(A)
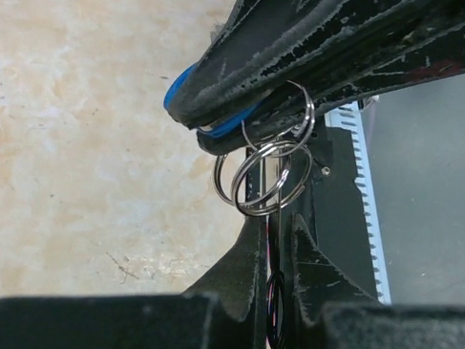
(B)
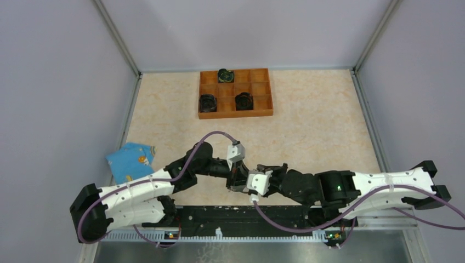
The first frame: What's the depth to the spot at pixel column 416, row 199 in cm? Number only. 41.2
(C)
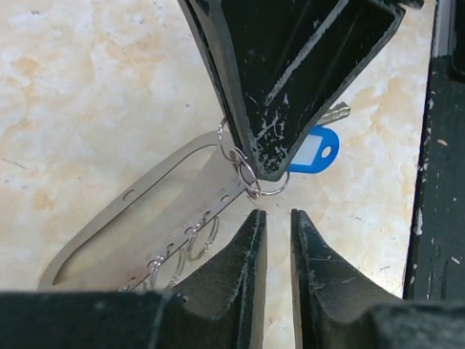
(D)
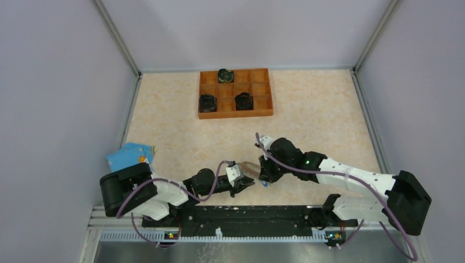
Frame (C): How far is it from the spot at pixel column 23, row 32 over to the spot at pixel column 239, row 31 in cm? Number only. 25.9
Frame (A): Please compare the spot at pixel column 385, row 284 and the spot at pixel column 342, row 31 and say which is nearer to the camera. spot at pixel column 342, row 31
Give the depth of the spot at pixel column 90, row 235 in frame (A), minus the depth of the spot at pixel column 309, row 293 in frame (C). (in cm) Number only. 25.2
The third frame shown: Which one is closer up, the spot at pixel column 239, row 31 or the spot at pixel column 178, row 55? spot at pixel column 239, row 31
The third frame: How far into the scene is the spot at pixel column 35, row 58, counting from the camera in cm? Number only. 30.9
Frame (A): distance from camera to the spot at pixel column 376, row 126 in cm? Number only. 45.1
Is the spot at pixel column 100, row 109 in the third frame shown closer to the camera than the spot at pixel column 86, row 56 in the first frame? yes
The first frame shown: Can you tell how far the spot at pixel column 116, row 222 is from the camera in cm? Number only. 34.3
